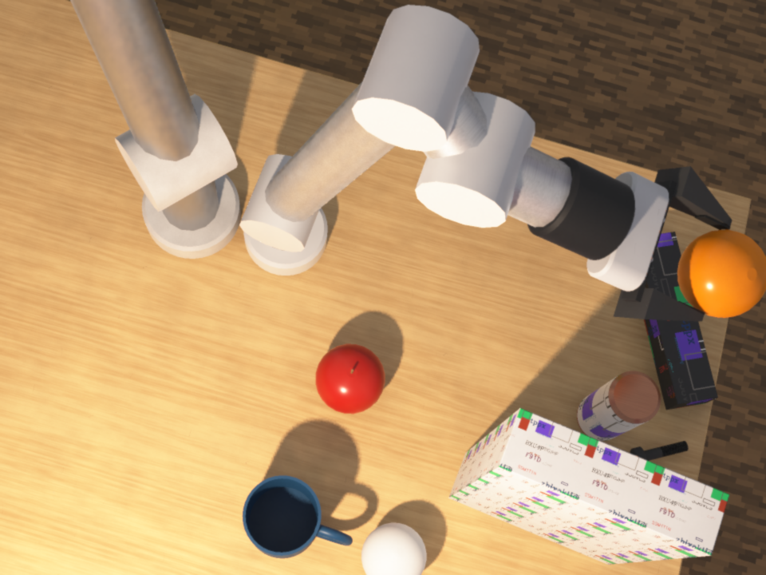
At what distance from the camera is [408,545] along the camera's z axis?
3.527ft

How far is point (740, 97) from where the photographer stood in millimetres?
2327

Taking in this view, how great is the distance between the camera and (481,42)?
2.314m

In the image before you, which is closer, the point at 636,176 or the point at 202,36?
the point at 636,176

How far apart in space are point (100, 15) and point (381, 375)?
475mm

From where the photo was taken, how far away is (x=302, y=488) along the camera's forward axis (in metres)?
1.092

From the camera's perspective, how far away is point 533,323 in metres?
1.214

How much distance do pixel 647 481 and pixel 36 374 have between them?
656 mm

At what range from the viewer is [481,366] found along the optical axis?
47.07 inches

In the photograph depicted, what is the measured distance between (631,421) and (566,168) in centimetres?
34.1

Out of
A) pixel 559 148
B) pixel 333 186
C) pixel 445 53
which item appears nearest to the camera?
pixel 445 53

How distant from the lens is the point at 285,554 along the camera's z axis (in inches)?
40.71

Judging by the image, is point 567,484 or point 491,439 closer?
point 567,484

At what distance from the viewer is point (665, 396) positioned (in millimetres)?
1194

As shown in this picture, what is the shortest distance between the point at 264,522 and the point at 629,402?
39.8 centimetres

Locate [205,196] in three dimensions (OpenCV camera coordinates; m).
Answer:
(-0.183, -0.093, 1.106)

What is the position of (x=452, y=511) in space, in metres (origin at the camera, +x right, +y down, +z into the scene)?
(0.075, 0.240, 1.150)

